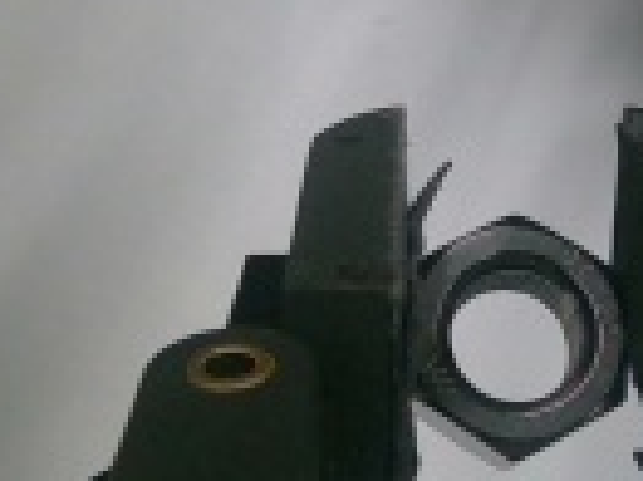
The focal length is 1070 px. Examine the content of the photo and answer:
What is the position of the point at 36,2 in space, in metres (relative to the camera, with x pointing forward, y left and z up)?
(0.286, 0.075, 0.064)

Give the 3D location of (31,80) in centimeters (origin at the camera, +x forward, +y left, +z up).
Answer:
(27.6, 7.3, 4.1)

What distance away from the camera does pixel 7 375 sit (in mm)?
245

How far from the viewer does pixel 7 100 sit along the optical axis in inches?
10.74

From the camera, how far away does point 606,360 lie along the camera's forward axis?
0.088m

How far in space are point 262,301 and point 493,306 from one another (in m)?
0.186

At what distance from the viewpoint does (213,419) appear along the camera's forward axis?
6.7 cm

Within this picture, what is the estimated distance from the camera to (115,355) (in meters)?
0.250

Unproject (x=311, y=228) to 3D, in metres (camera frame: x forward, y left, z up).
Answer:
(0.086, 0.001, 0.001)

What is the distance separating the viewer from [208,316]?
10.11 inches

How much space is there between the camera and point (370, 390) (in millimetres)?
78

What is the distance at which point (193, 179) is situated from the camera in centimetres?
27.1

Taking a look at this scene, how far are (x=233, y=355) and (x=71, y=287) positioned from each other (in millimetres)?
189

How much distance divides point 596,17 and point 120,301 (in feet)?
0.536

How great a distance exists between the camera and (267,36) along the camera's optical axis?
292mm
